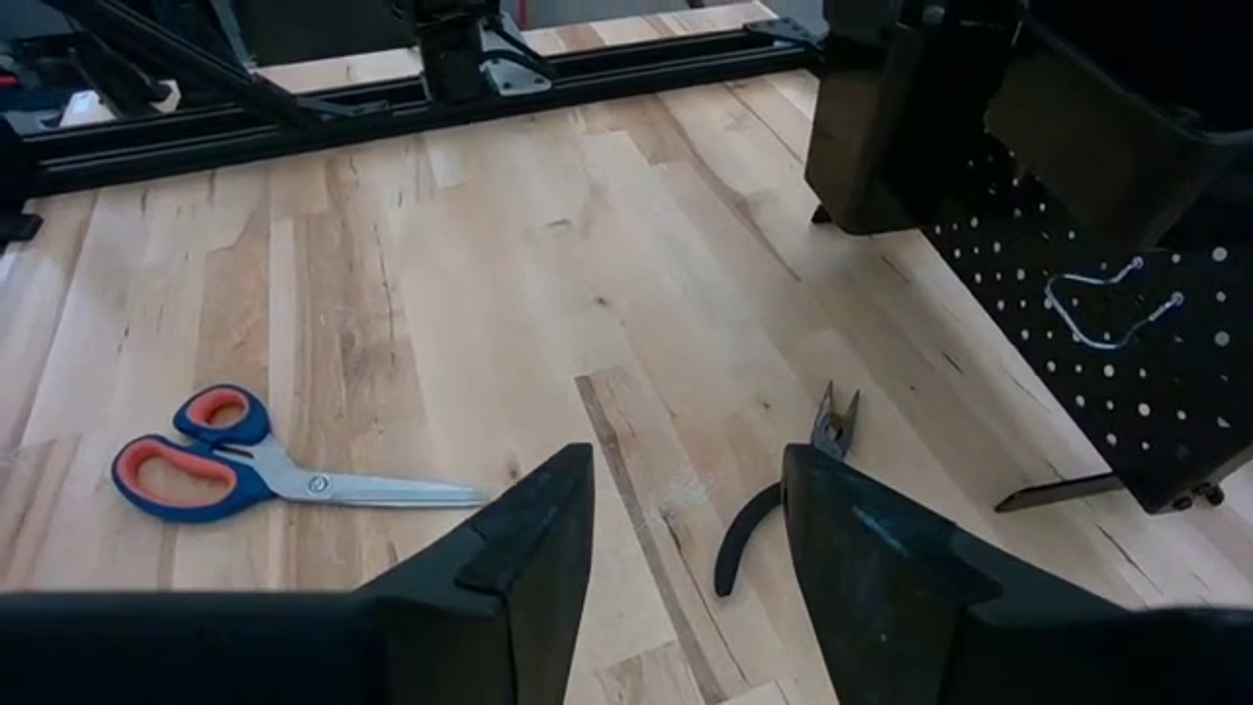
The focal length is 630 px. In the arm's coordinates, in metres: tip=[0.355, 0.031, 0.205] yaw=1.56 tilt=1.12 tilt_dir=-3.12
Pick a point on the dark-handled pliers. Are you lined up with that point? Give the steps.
Dark-handled pliers: at (746, 527)
Going straight down, the gripper lands: below the image
Offset right in the image: about 0.038 m
Offset up in the image: about 0.094 m
Image right, in the arm's axes = (cos(yaw), sin(yaw)) = (cos(1.56), sin(1.56)) = (0.011, 1.000)
Image up, in the arm's axes = (-sin(yaw), cos(yaw)) = (-1.000, 0.011)
Move = offset right * image right + offset up * image up = 0.038 * (0.011, 1.000) + 0.094 * (-1.000, 0.011) = (-0.094, 0.039) m
Goal = tip + move = (0.355, 0.031) + (-0.094, 0.039) = (0.261, 0.070) m
Length of the move = sqrt((-0.094)^2 + 0.039^2) = 0.102 m
Lined up (within 0.02 m)? 0.102 >= 0.02, so no
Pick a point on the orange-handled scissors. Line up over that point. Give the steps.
Orange-handled scissors: at (228, 455)
Going straight down, the gripper lands: below the image
Offset right in the image: about -0.241 m
Offset up in the image: about 0.132 m
Image right, in the arm's axes = (cos(yaw), sin(yaw)) = (cos(1.56), sin(1.56)) = (0.011, 1.000)
Image up, in the arm's axes = (-sin(yaw), cos(yaw)) = (-1.000, 0.011)
Move = offset right * image right + offset up * image up = -0.241 * (0.011, 1.000) + 0.132 * (-1.000, 0.011) = (-0.135, -0.240) m
Goal = tip + move = (0.355, 0.031) + (-0.135, -0.240) = (0.220, -0.209) m
Length of the move = sqrt((-0.135)^2 + (-0.240)^2) = 0.275 m
Already lined up (within 0.02 m)? 0.275 >= 0.02, so no
